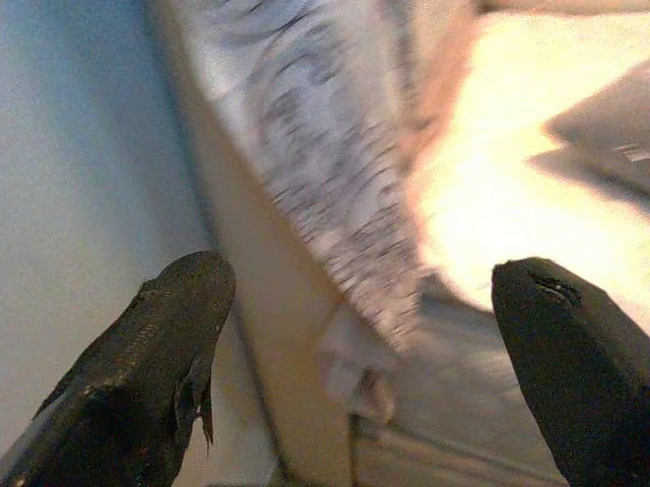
extra depth of the spot at pixel [621, 27] over the spot at pixel [486, 361] (inches) = 15.2
the spot at pixel [202, 219] distance to camera (inches) = 15.4
camera range to the spot at pixel [373, 405] (inches) = 21.7
